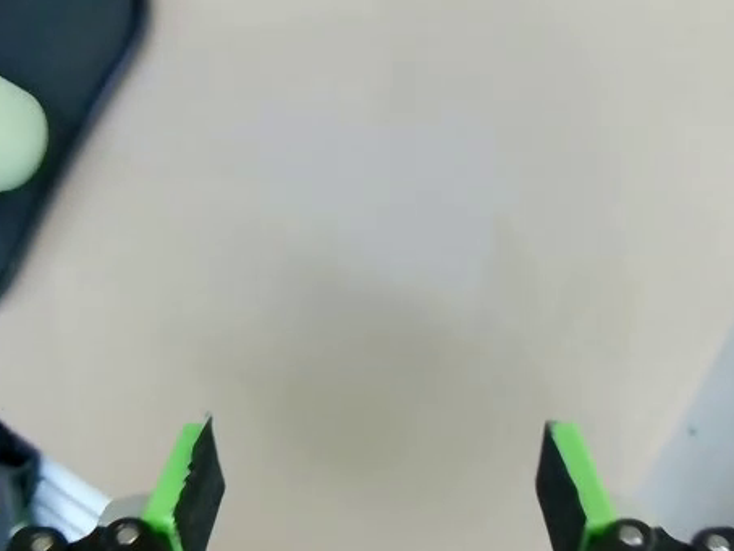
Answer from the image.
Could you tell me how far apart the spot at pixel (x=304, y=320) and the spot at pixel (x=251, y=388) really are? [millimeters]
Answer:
52
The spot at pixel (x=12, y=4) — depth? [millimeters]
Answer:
284
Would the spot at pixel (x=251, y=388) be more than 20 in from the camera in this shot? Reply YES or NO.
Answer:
NO.
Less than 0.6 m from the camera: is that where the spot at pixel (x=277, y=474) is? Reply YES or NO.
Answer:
YES.
